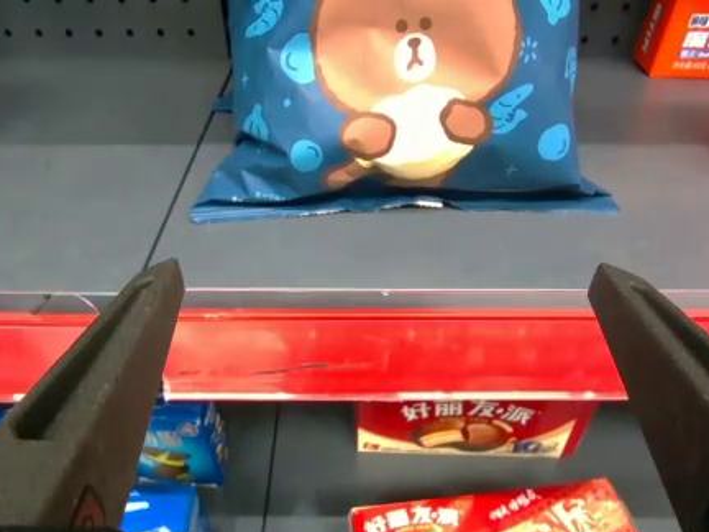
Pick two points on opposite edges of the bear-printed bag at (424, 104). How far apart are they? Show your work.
Real size: about 16.0 cm
Opposite edges: (234, 110), (572, 101)
Size in the image = sqrt((572 - 234)^2 + (110 - 101)^2) = 338 px
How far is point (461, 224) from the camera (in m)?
0.27
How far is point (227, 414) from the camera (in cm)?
63.2
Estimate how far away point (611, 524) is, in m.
0.45
